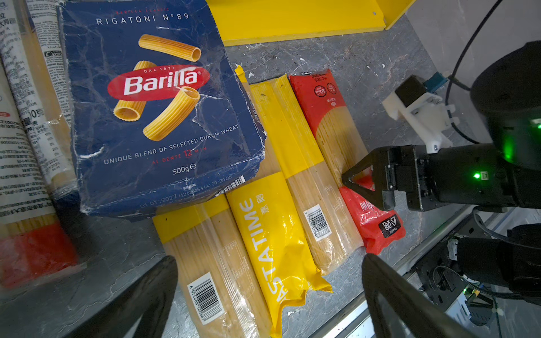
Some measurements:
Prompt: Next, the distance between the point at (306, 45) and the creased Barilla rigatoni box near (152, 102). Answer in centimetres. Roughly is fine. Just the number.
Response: 31

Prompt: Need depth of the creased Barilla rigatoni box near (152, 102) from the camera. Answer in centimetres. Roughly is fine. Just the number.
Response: 17

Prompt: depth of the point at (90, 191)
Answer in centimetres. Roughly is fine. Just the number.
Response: 13

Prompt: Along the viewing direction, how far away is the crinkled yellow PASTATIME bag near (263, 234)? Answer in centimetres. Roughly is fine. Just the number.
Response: 21

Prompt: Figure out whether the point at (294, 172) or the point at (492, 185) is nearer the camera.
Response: point at (492, 185)

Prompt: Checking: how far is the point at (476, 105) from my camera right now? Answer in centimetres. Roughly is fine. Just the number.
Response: 14

